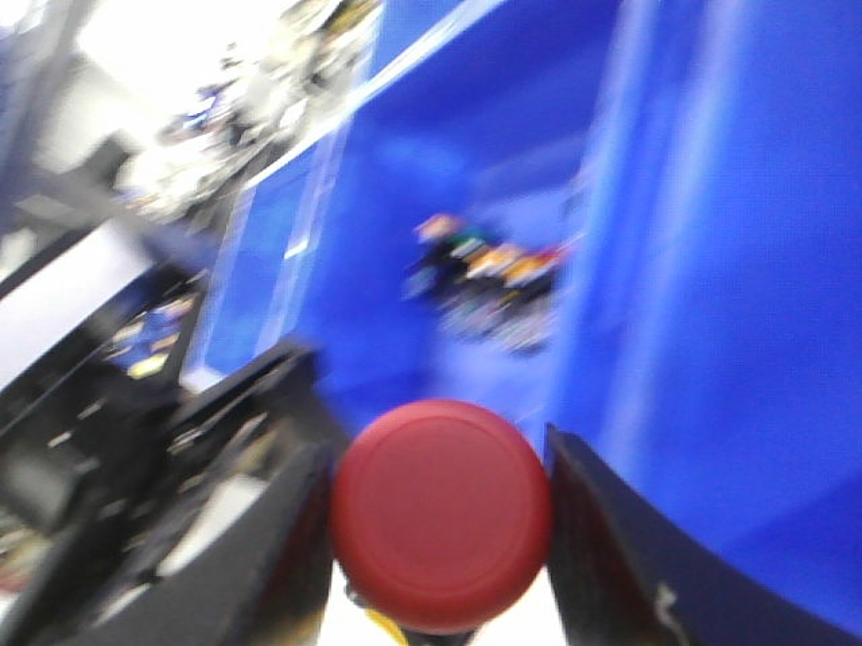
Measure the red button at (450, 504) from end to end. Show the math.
True size ≈ 3.4 cm
Edge pixels: (361, 594), (521, 435)
Size in pixels = √((521 - 361)² + (594 - 435)²) = 226 px
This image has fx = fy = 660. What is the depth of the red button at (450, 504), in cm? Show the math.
Depth = focal length · true size / size in pixels = 660 · 3.4 / 226 = 9.9 cm
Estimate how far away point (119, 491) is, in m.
0.222
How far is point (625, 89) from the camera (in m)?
0.269
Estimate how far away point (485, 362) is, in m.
0.587
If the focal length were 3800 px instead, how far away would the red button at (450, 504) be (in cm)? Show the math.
Depth = focal length · true size / size in pixels = 3800 · 3.4 / 226 = 57.2 cm
